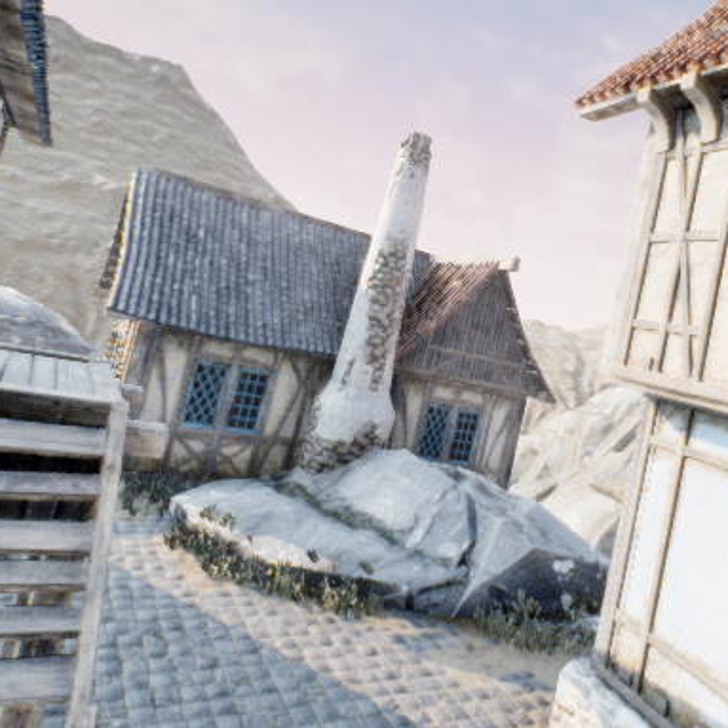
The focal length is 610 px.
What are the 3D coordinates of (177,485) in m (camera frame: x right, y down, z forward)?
(-3.39, 2.13, 12.10)

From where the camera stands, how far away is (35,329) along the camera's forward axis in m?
12.9

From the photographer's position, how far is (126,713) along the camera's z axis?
631cm

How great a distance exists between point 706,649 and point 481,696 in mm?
3039

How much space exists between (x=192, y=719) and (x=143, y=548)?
371 cm

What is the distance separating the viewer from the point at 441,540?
1038cm

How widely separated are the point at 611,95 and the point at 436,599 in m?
7.42

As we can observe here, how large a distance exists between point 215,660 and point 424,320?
8156 mm

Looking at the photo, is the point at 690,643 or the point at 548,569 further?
the point at 548,569

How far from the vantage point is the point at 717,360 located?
5.09m

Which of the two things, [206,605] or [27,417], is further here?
[206,605]

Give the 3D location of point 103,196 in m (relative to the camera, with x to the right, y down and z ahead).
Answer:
(-27.25, -18.06, 64.67)

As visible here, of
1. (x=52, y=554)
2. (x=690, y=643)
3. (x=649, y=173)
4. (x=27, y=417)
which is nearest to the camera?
(x=52, y=554)

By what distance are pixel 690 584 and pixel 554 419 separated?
42.1 m

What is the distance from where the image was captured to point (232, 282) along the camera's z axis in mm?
12801

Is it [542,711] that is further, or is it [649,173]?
[542,711]

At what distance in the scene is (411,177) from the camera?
1244 cm

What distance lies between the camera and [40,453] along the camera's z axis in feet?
12.7

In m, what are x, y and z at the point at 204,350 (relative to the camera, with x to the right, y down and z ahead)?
(-3.10, -0.37, 12.40)

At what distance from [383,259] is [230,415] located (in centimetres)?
442

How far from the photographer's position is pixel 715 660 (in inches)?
215

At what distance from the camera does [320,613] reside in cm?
890

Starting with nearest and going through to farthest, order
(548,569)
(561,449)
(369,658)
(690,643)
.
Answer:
(690,643) → (369,658) → (548,569) → (561,449)
